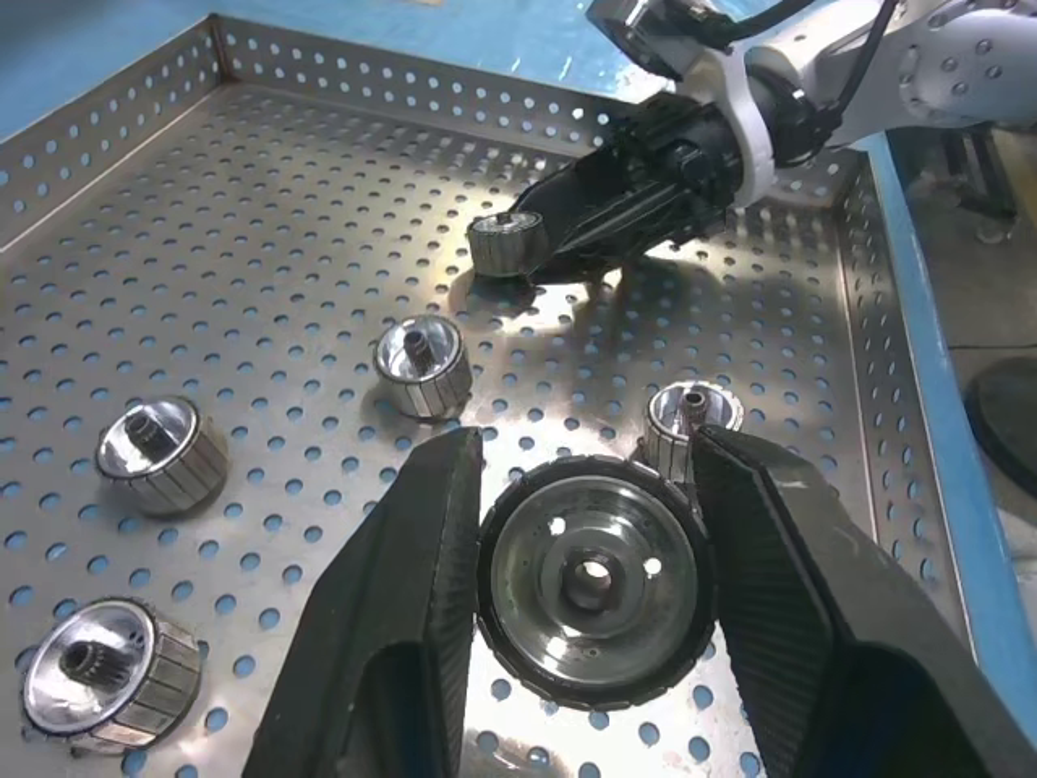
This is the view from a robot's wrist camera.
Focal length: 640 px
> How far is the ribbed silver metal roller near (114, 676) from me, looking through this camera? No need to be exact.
Approx. 0.16m
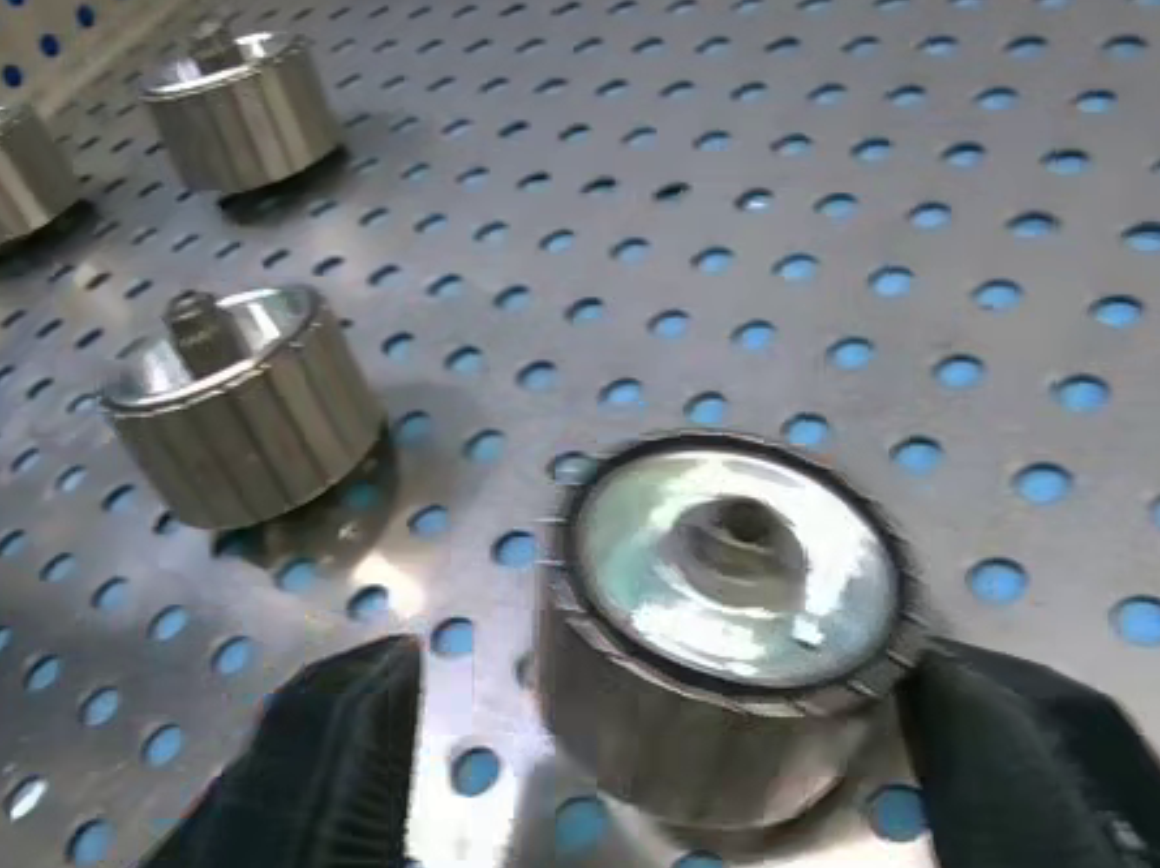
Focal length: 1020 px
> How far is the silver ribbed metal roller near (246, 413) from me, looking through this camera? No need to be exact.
Approx. 0.16m
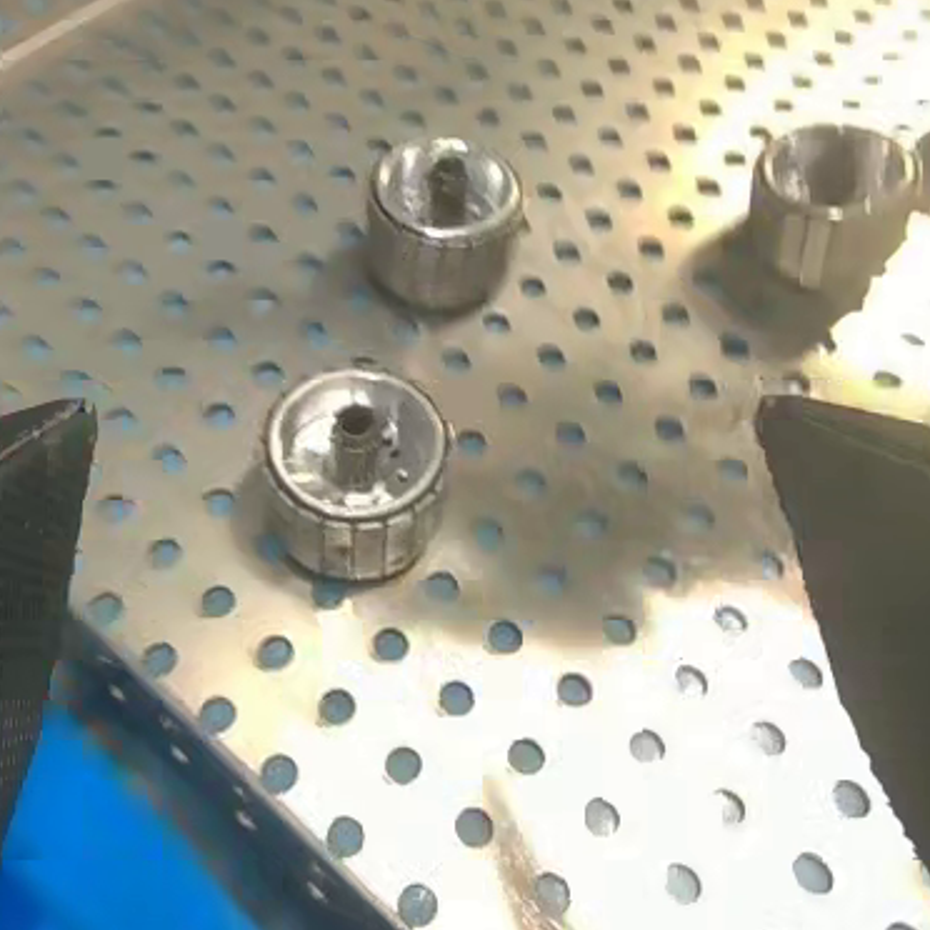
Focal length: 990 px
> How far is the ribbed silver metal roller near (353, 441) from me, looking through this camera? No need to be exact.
Approx. 0.18m
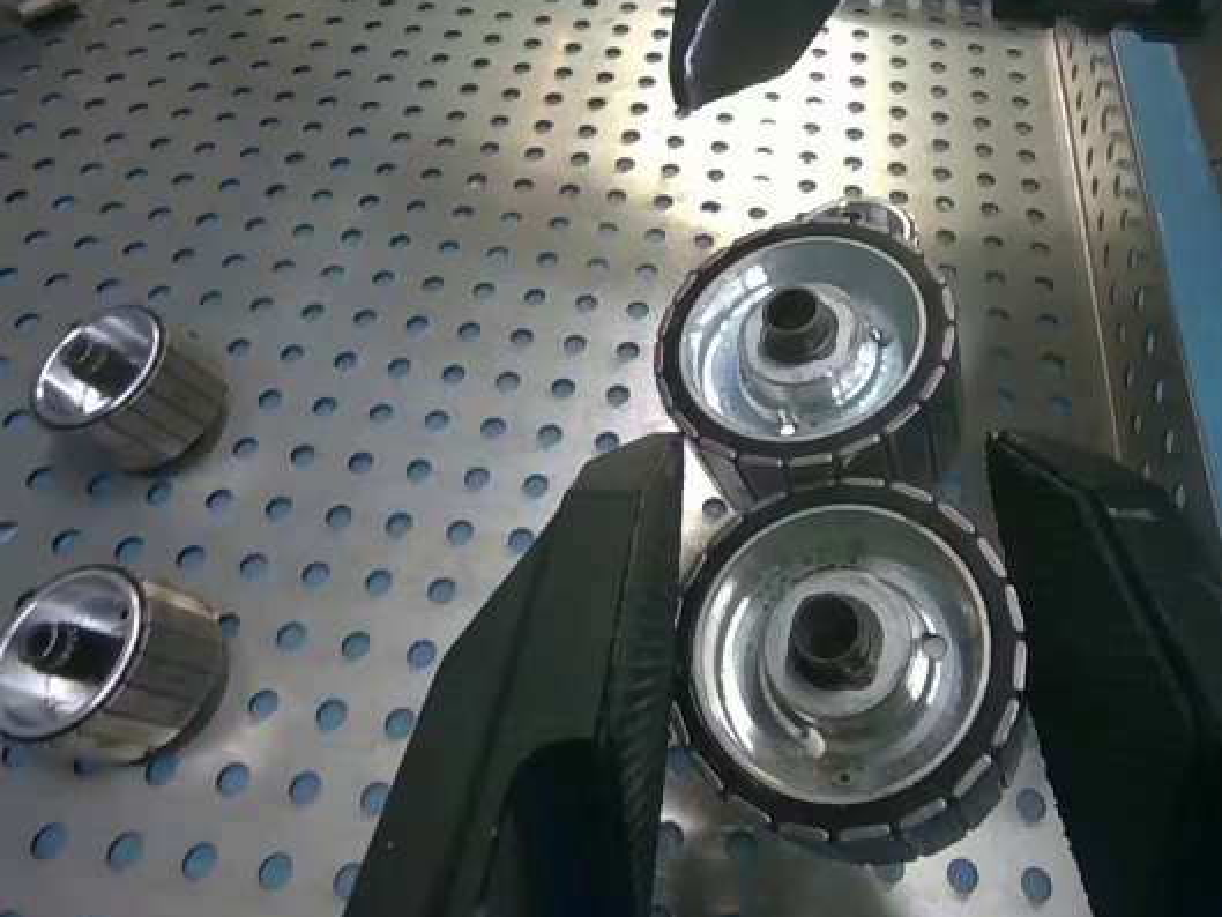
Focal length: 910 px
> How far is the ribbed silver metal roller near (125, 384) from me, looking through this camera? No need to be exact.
Approx. 0.22m
